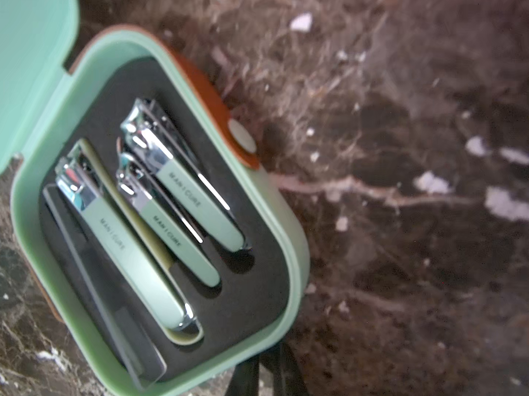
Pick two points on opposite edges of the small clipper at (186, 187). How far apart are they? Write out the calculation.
Actual size ≈ 5.6 cm
Edge pixels: (131, 109), (232, 251)
Apparent size = sqrt((232 - 131)^2 + (251 - 109)^2) = 174 px
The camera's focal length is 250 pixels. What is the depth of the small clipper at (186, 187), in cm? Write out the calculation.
Depth = focal length * actual size / apparent size = 250 * 5.6 / 174 = 8.0 cm
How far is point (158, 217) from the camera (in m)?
0.089
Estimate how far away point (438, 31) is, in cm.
6.6
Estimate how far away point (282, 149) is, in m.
0.084
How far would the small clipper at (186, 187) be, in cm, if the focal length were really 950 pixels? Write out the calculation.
Depth = focal length * actual size / apparent size = 950 * 5.6 / 174 = 30.6 cm
